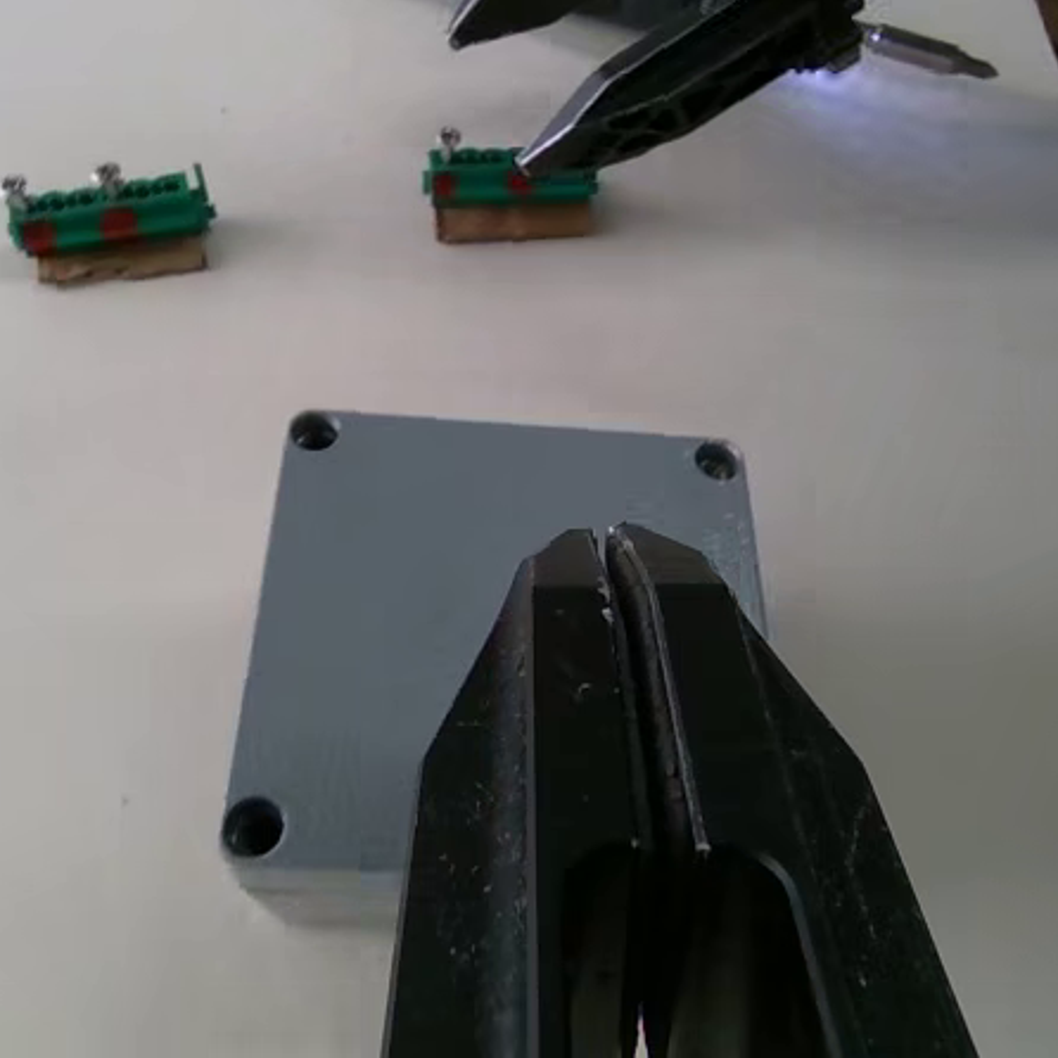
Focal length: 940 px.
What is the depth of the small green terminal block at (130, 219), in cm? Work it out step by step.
Real size ~ 4.9 cm
Edges: (11, 230), (214, 212)
Size in pixels = sqrt((214 - 11)**2 + (230 - 212)**2) = 204 px
Depth = focal length * real size / size in pixels = 940 * 4.9 / 204 = 22.6 cm
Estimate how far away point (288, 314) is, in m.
0.239
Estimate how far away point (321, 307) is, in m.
0.242
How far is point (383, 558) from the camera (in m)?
0.140
